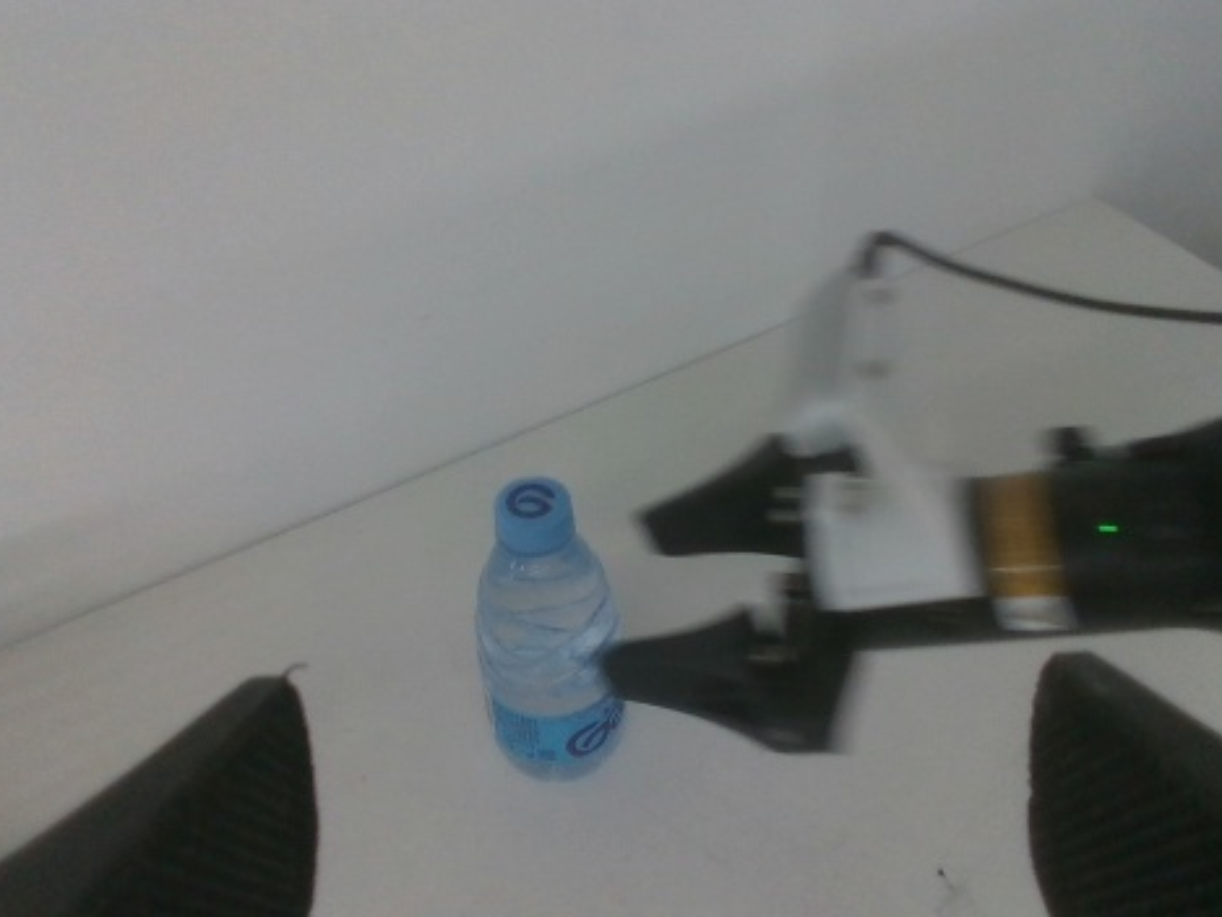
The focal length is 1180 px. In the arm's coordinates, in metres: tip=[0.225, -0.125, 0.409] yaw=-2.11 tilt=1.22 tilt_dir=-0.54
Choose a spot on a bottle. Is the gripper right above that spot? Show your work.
Bottle: pixel (548, 621)
Going straight down, the gripper lands: below the picture
Error right in the picture ≈ -0.044 m
Error up in the picture ≈ 0.245 m
Picture right, in the arm's axes = (cos(yaw), sin(yaw)) = (cos(-2.11), sin(-2.11)) = (-0.513, -0.858)
Picture up, in the arm's axes = (-sin(yaw), cos(yaw)) = (0.858, -0.513)
Move = error right * picture right + error up * picture up = -0.044 * (-0.513, -0.858) + 0.245 * (0.858, -0.513) = (0.233, -0.088) m
Goal = tip + move = (0.225, -0.125) + (0.233, -0.088) = (0.458, -0.213) m
Length of the move = sqrt(0.233^2 + (-0.088)^2) = 0.249 m
Lined up (within 0.02 m)? 0.249 >= 0.02, so no
